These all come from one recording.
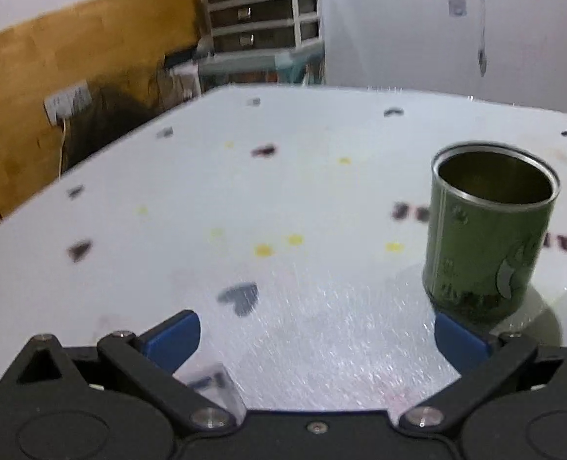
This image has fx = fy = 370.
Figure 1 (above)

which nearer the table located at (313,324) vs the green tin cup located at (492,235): green tin cup
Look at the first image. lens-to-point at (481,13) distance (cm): 80.8
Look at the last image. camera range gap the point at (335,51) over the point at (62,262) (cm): 83.8
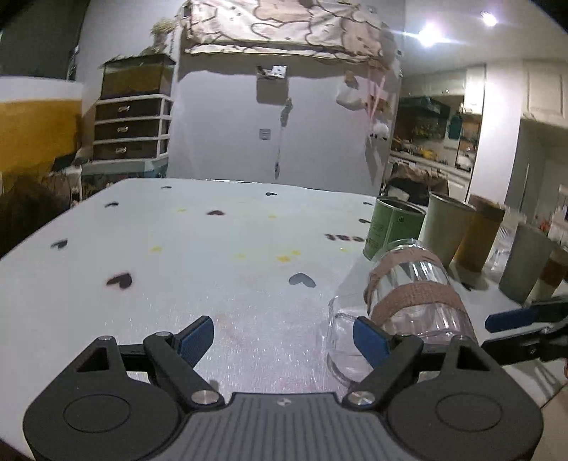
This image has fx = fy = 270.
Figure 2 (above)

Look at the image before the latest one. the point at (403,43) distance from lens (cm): 100.0
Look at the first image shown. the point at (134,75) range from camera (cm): 113.3
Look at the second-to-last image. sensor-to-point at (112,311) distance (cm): 24.3
